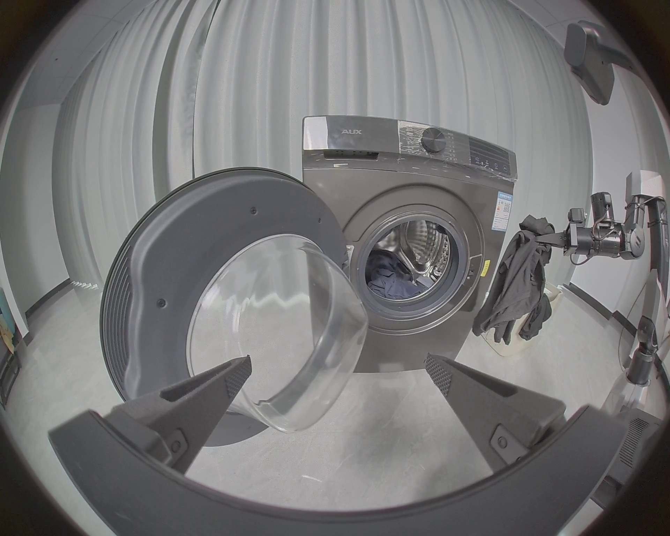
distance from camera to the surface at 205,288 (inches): 6.0
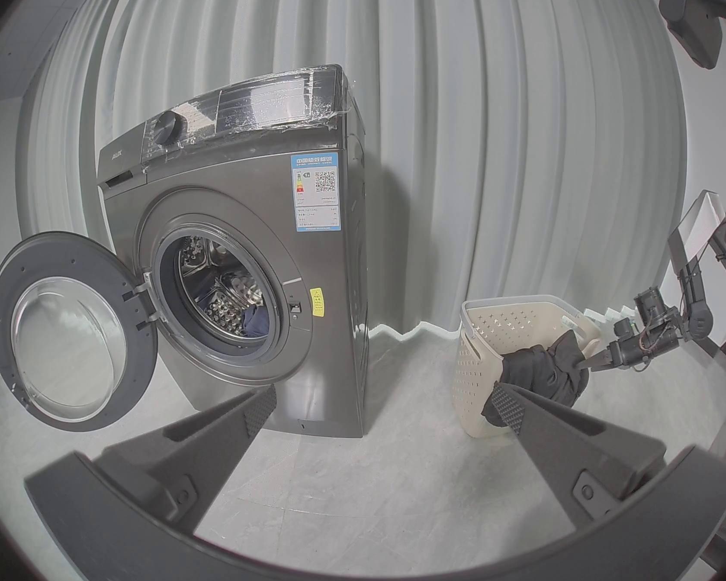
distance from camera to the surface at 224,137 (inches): 9.9
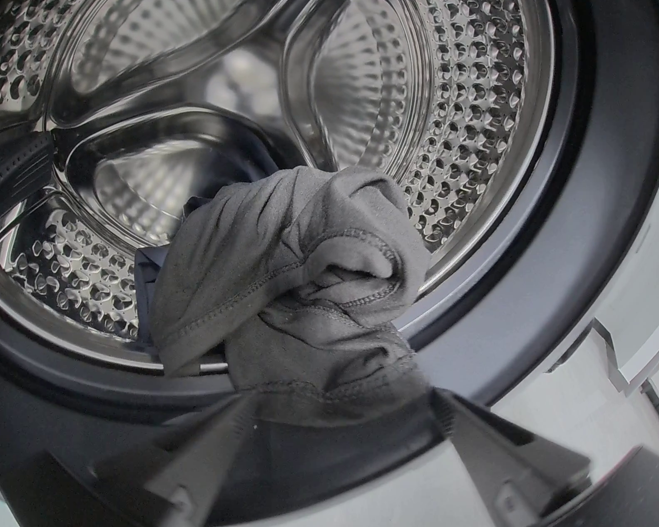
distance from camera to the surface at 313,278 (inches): 3.6
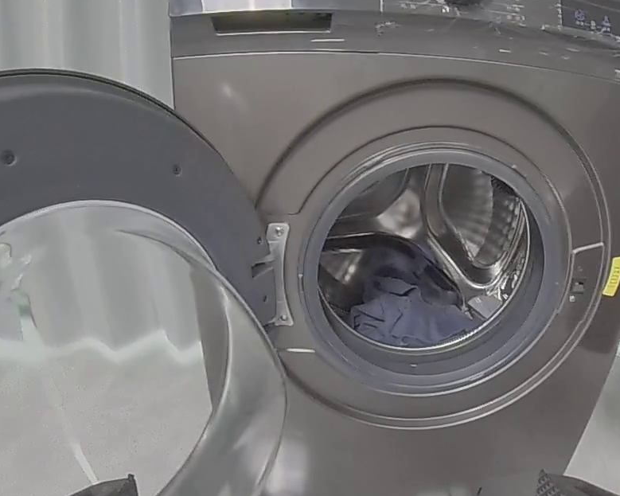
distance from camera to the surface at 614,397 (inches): 34.6
